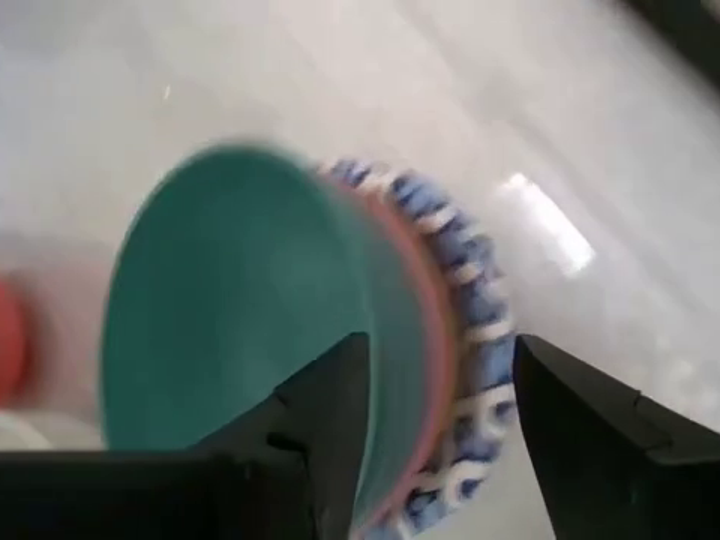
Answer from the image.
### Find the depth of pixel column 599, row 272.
~23.6 cm.

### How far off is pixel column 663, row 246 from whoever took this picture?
~22.7 cm.

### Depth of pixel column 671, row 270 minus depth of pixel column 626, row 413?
~16.1 cm.

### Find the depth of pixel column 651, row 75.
~23.5 cm.

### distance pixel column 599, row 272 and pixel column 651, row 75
~10.5 cm.

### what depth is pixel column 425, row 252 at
~20.6 cm.

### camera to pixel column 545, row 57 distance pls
~25.4 cm.

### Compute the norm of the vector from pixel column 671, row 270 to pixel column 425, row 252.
~12.6 cm.

